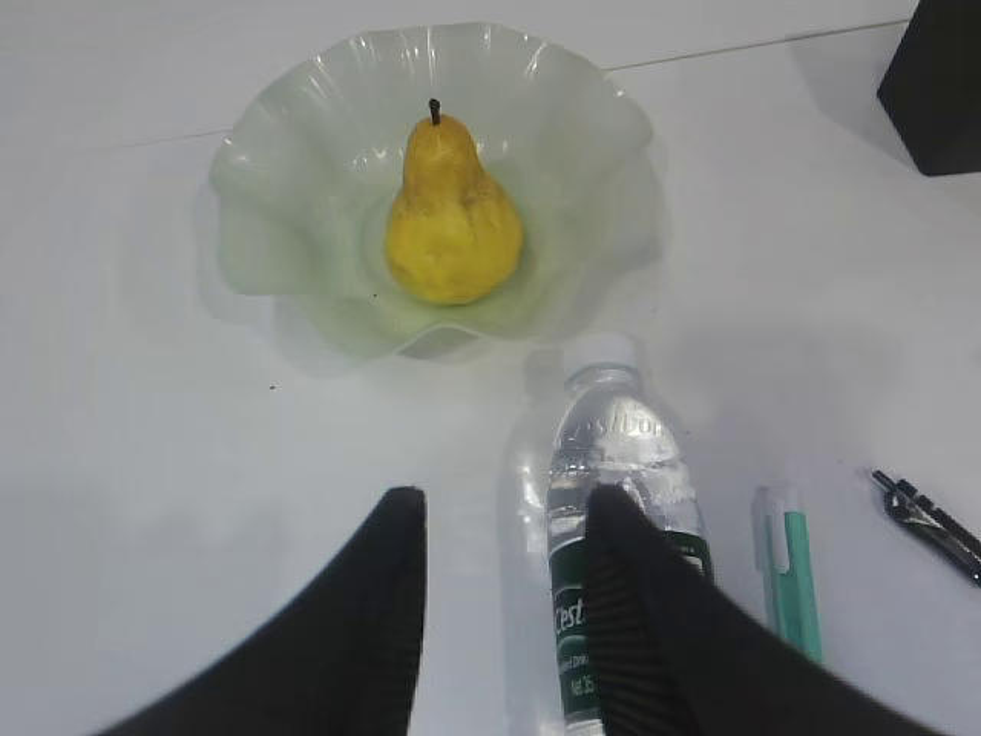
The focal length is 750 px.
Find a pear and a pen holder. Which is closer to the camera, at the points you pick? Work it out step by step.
Pear: at (454, 238), depth: about 34.1 cm
Pen holder: at (931, 85), depth: about 40.7 cm
Depths: 34.1 < 40.7
Closer to the camera: pear
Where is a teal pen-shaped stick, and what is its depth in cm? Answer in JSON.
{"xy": [791, 578], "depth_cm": 30.0}
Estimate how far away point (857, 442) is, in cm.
34.2
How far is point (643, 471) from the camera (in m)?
0.284
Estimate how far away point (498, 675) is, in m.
0.296
